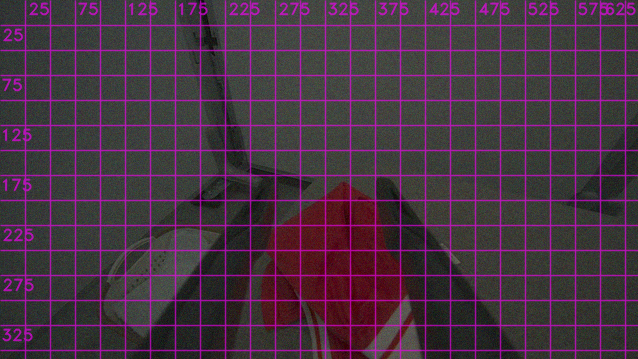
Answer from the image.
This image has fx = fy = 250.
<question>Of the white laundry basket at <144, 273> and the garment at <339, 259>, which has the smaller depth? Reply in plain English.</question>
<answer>When the white laundry basket at <144, 273> and the garment at <339, 259> are compared by distance to the camera, the closer is the garment.</answer>
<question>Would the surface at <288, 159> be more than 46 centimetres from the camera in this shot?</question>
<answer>yes</answer>
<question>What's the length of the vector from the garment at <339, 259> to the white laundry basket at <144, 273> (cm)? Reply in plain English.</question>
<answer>In the real scene, the garment at <339, 259> and the white laundry basket at <144, 273> are separated by 53.8 centimetres, point to point.</answer>
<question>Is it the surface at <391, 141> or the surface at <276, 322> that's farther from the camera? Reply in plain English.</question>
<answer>Measured from the camera, the farther of the surface at <391, 141> and the surface at <276, 322> is the surface at <391, 141>.</answer>
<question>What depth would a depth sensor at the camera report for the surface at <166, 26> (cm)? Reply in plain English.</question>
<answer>From the viewpoint of this photo, the surface at <166, 26> is 57.1 centimetres away.</answer>
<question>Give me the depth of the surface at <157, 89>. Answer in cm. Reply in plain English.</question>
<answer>The camera is separated from the surface at <157, 89> by 58.0 centimetres.</answer>
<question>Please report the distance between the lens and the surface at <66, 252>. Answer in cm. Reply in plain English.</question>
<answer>The camera's distance to the surface at <66, 252> comes out to 46.3 centimetres.</answer>
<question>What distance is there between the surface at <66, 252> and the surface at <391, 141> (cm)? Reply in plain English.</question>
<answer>The real-world distance between the surface at <66, 252> and the surface at <391, 141> is approximately 76.1 centimetres.</answer>
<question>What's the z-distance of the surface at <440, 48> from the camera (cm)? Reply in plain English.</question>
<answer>The surface at <440, 48> is at a depth of 49.9 centimetres.</answer>
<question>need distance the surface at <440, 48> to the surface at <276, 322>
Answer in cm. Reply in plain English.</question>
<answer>As the crow flies, the surface at <440, 48> to the surface at <276, 322> is 56.4 centimetres.</answer>
